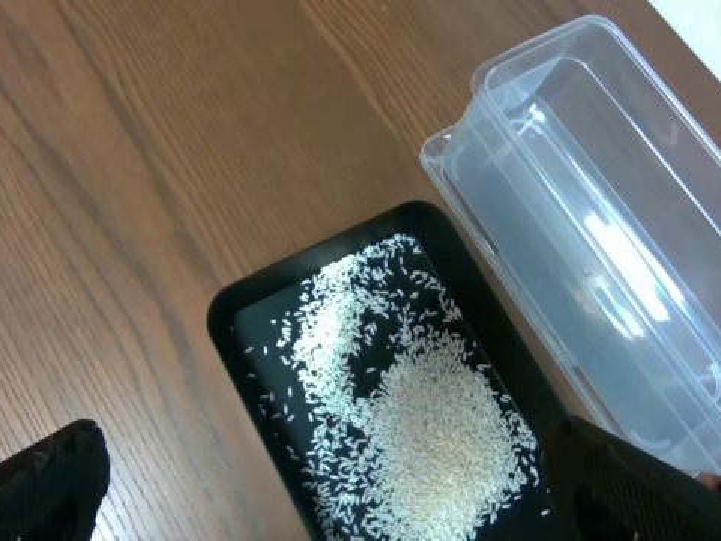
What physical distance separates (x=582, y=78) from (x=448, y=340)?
228 millimetres

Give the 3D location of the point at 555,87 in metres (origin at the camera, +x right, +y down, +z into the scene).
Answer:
(0.157, -0.149, 0.408)

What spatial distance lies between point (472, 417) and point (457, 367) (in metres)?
0.036

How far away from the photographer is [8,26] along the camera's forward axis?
365 millimetres

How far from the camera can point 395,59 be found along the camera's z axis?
1.444 ft

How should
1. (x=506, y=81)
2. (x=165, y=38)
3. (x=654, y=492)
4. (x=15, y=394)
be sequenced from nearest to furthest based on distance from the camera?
1. (x=654, y=492)
2. (x=15, y=394)
3. (x=506, y=81)
4. (x=165, y=38)

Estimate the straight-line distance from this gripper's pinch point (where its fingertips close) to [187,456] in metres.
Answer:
0.252

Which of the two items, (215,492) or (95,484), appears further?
(215,492)

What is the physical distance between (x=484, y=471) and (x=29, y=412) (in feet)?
1.009

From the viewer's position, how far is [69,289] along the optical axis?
0.319 m

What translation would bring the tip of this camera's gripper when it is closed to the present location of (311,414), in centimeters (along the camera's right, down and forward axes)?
(-2.5, 6.5, 23.8)

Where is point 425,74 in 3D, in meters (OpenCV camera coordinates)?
(0.058, -0.176, 0.443)

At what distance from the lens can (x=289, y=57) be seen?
41.4 centimetres

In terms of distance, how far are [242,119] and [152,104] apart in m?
0.071

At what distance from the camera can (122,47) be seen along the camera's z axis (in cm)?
38.2

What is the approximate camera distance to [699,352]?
0.416 meters

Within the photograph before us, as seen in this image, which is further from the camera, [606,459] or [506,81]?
[506,81]

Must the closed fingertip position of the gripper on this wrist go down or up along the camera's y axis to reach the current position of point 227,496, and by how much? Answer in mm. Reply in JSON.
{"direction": "down", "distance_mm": 112}

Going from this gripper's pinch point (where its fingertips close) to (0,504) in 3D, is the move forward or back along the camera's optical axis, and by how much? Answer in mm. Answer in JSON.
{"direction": "back", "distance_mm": 33}

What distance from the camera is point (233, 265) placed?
0.351 meters

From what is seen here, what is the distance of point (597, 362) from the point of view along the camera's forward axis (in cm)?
37.2

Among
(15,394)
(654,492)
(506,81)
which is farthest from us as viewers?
(506,81)

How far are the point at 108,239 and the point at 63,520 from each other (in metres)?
0.295

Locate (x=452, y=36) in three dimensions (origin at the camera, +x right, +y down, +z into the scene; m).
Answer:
(0.085, -0.219, 0.464)

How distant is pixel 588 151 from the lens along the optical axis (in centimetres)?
42.0

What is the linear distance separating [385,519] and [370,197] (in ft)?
0.767

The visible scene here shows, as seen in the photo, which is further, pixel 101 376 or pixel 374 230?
pixel 374 230
